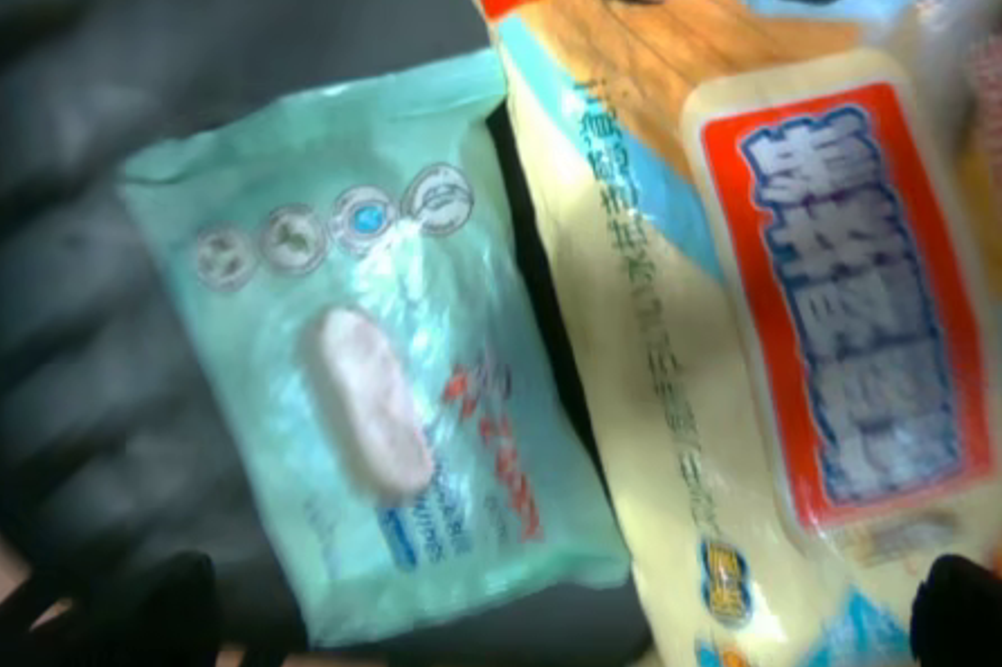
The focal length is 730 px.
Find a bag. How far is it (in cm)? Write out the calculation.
Pixel: (320, 212)
Endpoints: (302, 95), (439, 621)
Span in pixels = sqrt((439 - 302)**2 + (621 - 95)**2) = 544 px
True span ~ 11.7 cm
Depth = focal length * true span / span in pixels = 730 * 11.7 / 544 = 15.7 cm
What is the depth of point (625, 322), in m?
0.14
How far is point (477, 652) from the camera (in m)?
0.19
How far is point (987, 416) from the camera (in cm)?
14.2
